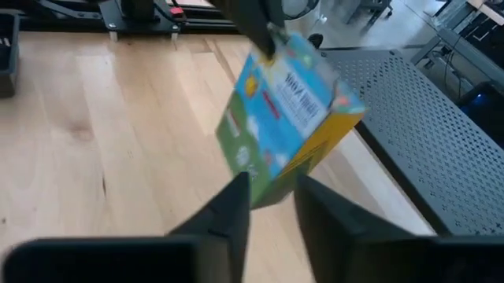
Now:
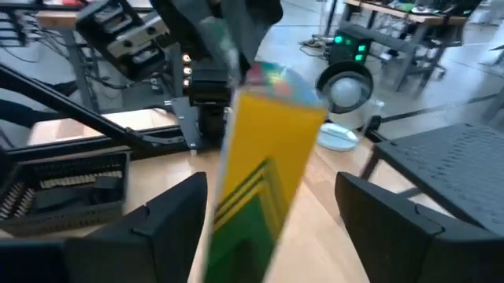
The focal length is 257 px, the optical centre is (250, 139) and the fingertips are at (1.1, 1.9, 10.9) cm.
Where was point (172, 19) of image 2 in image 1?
out of view
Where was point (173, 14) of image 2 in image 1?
out of view
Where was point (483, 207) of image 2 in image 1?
[384, 129]
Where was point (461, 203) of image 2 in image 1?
[370, 124]
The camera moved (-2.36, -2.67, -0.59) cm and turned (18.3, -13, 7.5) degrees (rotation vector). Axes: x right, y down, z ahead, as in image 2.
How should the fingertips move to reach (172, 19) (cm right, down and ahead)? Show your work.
Match in image 1: out of view, so can't triangulate
Depth ≈ 16.8 cm
Right of the camera ≈ -5.1 cm
Down from the camera ≈ -8.0 cm
From the fingertips = (right, down, depth) − fingertips = (-5.1, -8.0, 16.8) − (1.1, 1.9, 10.9) = (-6.2, -9.9, 5.9) cm
Between the fingers? no
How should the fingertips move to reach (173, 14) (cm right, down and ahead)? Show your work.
Match in image 1: out of view, so can't triangulate
Depth ≈ 16.7 cm
Right of the camera = (x − centre x) × depth / focal length = (173 − 250) × 16.7 / 257 = -5.0 cm
Down from the camera = (y − centre y) × depth / focal length = (14 − 139) × 16.7 / 257 = -8.1 cm
From the fingertips = (right, down, depth) − fingertips = (-5.0, -8.1, 16.7) − (1.1, 1.9, 10.9) = (-6.1, -10.0, 5.8) cm
Between the fingers? no
